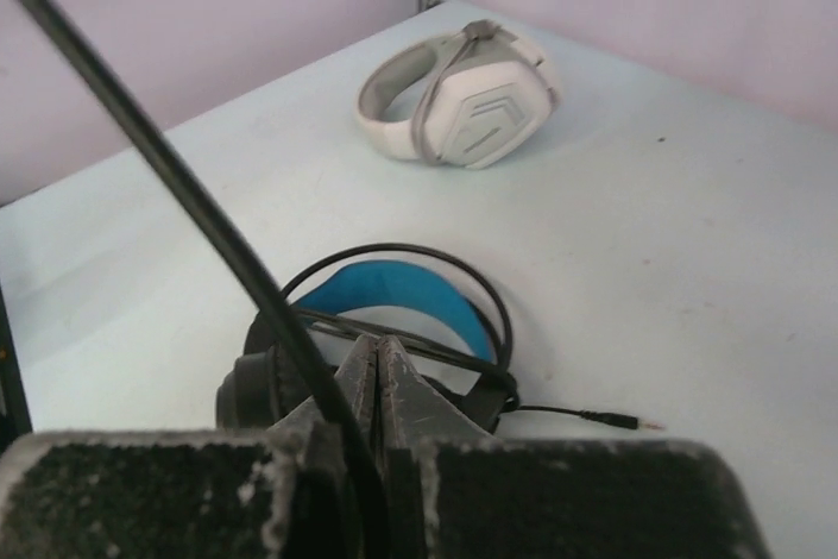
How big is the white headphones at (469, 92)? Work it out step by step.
Real size ≈ 17.5 cm
Edges: (378, 150), (540, 49)
Size in the image = √((540 − 378)² + (150 − 49)²) = 191 px
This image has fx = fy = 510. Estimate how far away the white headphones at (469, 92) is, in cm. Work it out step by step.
Depth = focal length × real size ÷ size in the image = 510 × 17.5 ÷ 191 = 46.7 cm
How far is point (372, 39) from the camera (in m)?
0.73
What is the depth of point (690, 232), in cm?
41.5
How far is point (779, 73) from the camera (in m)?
0.48
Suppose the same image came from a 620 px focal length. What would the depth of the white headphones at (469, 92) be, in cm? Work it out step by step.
Depth = focal length × real size ÷ size in the image = 620 × 17.5 ÷ 191 = 56.8 cm
